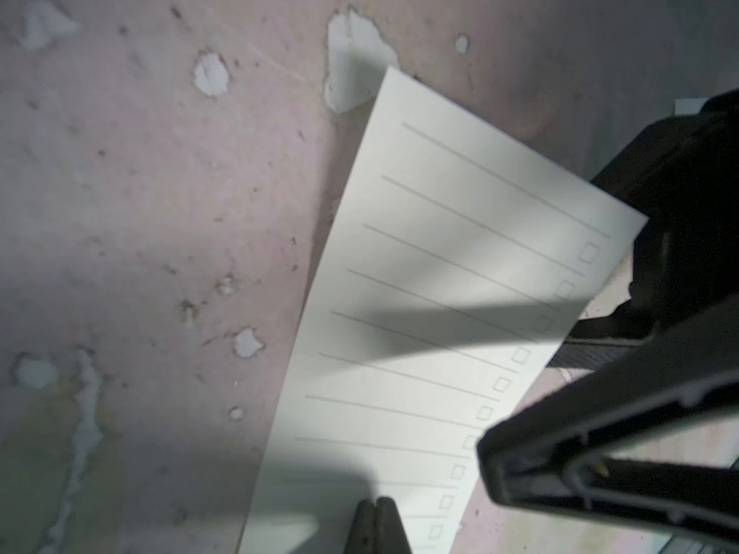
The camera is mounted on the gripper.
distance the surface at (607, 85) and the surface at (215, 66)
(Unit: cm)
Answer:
11.9 cm
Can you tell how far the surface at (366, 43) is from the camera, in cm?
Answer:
7.7 cm
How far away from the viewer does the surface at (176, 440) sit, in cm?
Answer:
6.7 cm
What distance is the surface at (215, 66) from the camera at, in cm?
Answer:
6.5 cm
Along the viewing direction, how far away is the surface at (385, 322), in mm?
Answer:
83 mm
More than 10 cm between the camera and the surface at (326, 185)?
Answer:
nope
